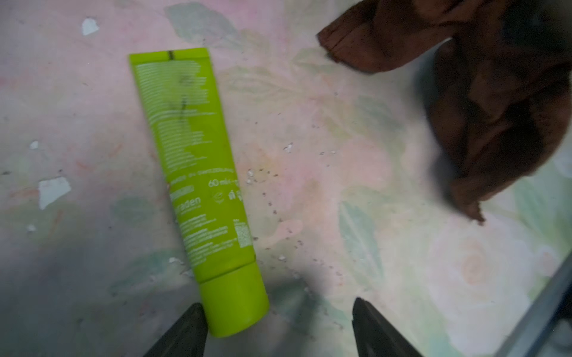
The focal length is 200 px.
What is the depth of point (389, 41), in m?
0.123
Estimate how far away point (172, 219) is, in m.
0.108
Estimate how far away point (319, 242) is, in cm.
12.1
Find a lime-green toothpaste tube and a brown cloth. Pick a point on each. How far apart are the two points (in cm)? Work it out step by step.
Lime-green toothpaste tube: at (173, 75), depth ≈ 10.3 cm
Brown cloth: at (499, 115), depth ≈ 10.9 cm
Gap in the image plane ≈ 17.5 cm
Depth gap = 10.9 - 10.3 = 0.6 cm
Total distance = √(gap in the image plane² + depth gap²) = √(17.5² + 0.6²) = 17.5 cm
